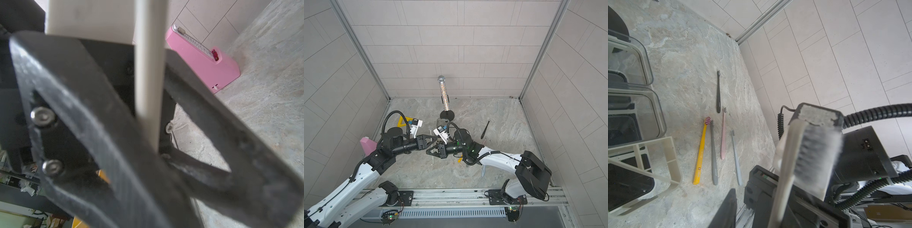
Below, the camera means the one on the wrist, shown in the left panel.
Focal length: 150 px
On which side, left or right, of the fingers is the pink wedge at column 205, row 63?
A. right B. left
A. right
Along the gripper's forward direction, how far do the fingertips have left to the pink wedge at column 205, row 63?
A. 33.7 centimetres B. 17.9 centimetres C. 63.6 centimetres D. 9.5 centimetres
A. 33.7 centimetres
